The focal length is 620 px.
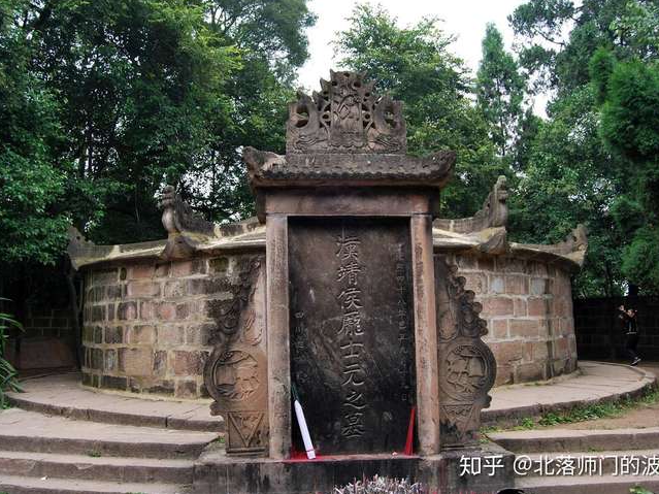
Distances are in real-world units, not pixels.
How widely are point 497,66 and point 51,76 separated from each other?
17983mm

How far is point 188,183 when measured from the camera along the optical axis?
1875 cm

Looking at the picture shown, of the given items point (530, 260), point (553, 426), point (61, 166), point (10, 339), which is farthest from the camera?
point (10, 339)

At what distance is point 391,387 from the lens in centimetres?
442

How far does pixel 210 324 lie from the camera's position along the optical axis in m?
7.78

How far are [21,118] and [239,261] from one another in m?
5.95

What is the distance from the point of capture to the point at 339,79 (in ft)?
14.9

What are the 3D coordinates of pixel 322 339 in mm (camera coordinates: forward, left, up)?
(4419, 51, -662)

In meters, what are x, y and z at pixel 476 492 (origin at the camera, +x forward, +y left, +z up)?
(4.10, -0.98, -1.63)

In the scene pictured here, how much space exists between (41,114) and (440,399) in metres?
9.59

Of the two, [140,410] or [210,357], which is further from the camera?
[140,410]

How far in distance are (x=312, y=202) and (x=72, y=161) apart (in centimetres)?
1179

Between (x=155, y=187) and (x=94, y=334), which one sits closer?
(x=94, y=334)

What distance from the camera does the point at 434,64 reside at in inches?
809

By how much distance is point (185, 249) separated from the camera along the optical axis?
7.86 metres

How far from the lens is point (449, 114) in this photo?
1976cm

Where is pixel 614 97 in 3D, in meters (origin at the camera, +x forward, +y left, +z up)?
(10.25, -4.72, 2.48)

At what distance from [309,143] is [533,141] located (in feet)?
55.9

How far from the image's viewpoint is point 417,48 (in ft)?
69.9

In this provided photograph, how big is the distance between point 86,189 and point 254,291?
9.31m

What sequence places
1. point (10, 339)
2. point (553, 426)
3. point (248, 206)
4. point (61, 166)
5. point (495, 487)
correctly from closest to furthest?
point (495, 487)
point (553, 426)
point (61, 166)
point (10, 339)
point (248, 206)

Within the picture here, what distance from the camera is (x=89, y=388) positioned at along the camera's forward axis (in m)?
9.17
